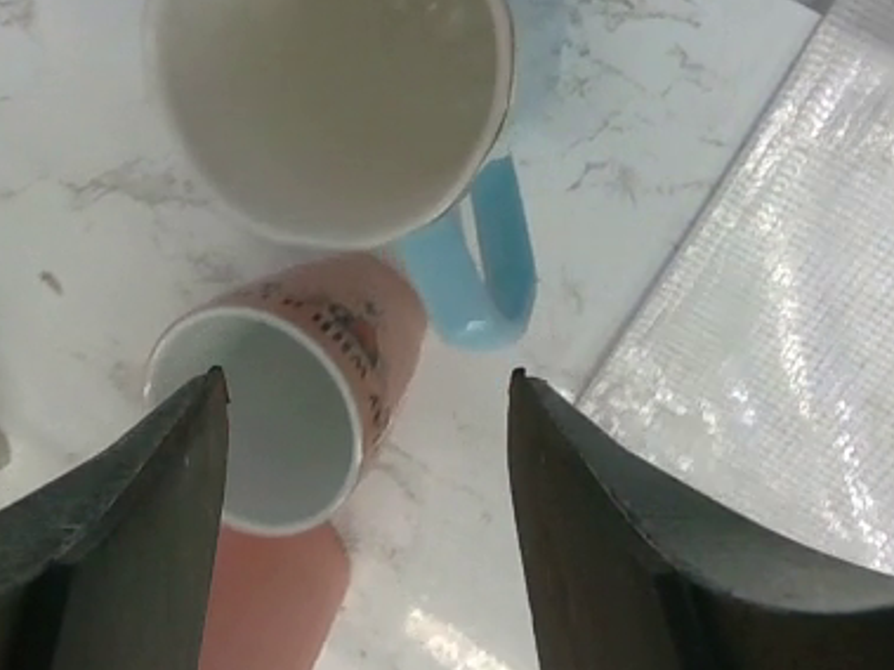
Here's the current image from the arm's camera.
Is there more horizontal room between the light blue cup and the left edge of the photo than between it and the right edge?
A. no B. yes
A
If you had to point to where the light blue cup is, would you point left or right of centre?
A. right B. left
B
